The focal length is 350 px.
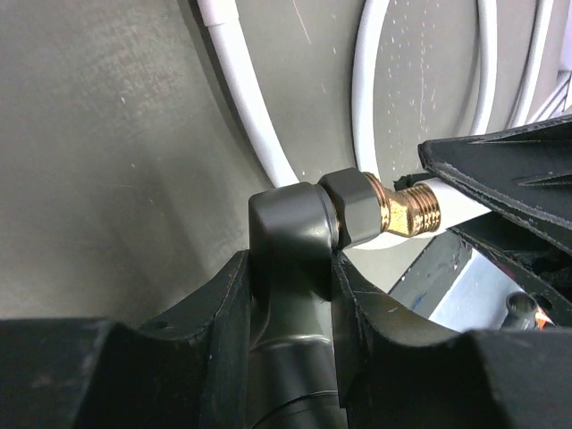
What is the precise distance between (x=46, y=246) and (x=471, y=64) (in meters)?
0.388

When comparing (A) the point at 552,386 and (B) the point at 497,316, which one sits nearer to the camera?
(A) the point at 552,386

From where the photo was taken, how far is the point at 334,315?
125 mm

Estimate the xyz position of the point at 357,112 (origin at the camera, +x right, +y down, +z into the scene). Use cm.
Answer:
(4.5, -7.0, 23.7)

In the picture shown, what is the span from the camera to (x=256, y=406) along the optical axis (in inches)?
5.25

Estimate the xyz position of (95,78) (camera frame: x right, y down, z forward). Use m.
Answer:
(-0.076, -0.054, 0.135)

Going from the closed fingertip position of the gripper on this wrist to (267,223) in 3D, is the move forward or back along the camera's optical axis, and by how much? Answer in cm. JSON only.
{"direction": "back", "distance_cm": 3.3}

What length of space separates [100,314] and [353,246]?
0.123m

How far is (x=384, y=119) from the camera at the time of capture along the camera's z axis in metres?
0.274

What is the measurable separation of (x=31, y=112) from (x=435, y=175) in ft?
0.514

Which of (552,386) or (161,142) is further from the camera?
(161,142)

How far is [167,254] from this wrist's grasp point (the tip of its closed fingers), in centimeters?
7.0

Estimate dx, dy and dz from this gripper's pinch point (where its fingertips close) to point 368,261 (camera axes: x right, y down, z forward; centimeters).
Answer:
(7.1, 2.4, 17.3)

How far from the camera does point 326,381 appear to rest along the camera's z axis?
0.140 m

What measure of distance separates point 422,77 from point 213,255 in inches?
9.05

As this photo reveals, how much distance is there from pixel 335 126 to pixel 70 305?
0.183m

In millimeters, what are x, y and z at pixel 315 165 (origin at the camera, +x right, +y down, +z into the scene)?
(17, -33, 236)

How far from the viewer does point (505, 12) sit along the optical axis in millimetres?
369

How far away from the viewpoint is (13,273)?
13.5 cm

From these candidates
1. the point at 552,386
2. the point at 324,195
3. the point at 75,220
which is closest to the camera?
the point at 552,386

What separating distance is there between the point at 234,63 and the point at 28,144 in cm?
8.9

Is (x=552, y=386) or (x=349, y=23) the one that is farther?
(x=349, y=23)

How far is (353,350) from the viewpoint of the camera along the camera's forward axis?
0.087m

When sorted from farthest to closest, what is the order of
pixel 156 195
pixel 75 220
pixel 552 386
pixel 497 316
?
pixel 497 316 → pixel 156 195 → pixel 75 220 → pixel 552 386

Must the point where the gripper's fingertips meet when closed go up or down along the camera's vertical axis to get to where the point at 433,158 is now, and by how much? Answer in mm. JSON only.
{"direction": "up", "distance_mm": 42}

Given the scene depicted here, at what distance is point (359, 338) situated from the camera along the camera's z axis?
0.079 meters

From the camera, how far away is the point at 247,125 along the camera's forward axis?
0.177 metres
